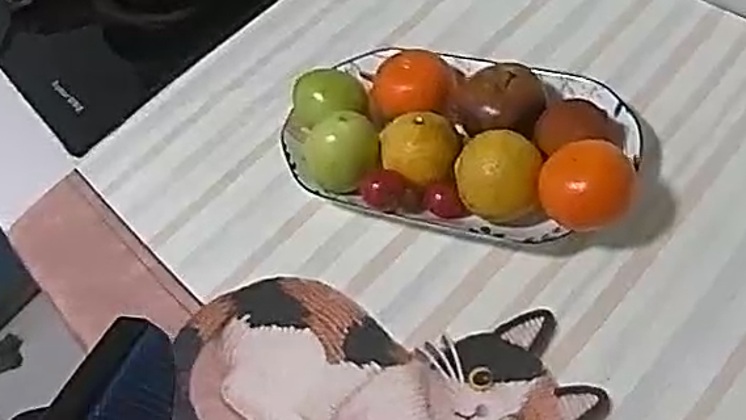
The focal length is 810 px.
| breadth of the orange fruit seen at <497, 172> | 2.1 in |
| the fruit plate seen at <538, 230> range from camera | 21.7 in |
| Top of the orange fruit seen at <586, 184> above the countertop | 3.0 in |
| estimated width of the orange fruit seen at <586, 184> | 2.3 in |
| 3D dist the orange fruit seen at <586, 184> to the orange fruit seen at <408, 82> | 6.9 in |
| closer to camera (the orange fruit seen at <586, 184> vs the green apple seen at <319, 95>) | the orange fruit |
